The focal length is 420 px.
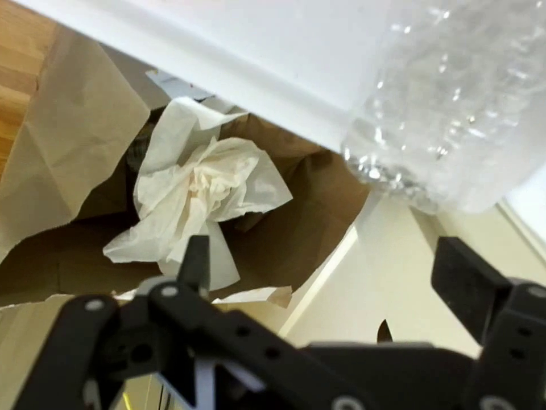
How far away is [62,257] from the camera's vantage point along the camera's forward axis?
39.0cm

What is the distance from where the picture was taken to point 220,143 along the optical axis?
1.286 feet

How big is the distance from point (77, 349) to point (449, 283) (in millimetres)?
123

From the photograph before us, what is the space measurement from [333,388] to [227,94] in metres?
0.153

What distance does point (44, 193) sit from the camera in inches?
13.64

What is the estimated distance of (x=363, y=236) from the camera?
541 mm

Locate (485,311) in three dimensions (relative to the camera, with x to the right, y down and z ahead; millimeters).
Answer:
(64, 32, 132)

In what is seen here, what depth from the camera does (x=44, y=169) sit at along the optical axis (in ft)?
1.208

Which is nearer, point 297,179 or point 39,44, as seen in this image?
point 297,179

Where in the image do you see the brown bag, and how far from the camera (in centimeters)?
(71,123), 37.8 centimeters

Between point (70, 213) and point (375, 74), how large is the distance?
256mm

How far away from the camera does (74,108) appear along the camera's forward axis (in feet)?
1.270

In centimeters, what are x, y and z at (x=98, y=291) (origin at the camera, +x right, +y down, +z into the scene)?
(-15.6, 7.7, 36.2)

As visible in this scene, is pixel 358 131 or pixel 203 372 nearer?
pixel 203 372

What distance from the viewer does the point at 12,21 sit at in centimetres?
106.8

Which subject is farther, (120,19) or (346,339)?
(346,339)

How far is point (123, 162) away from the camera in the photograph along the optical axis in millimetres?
475

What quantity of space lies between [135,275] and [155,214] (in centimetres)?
6.5
